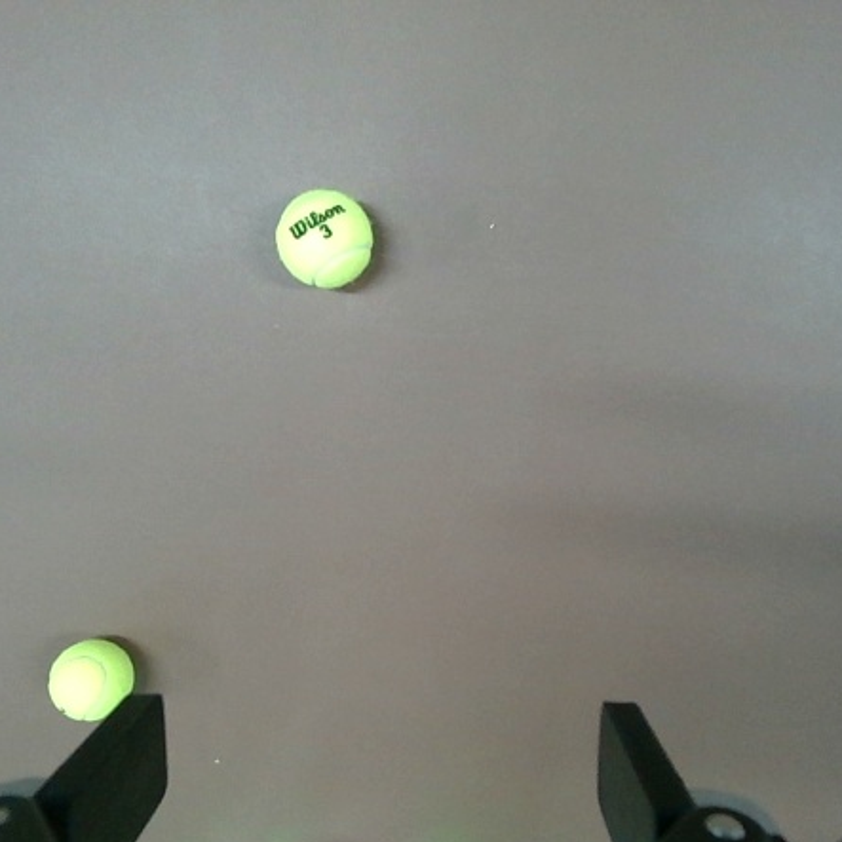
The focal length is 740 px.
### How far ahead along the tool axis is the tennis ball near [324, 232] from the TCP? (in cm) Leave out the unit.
36.1

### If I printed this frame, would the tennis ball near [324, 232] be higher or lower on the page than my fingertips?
higher

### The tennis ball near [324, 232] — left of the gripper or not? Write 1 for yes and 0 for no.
1

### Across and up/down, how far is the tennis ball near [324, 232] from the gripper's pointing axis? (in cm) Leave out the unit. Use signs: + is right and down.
(-6.3, -19.1)

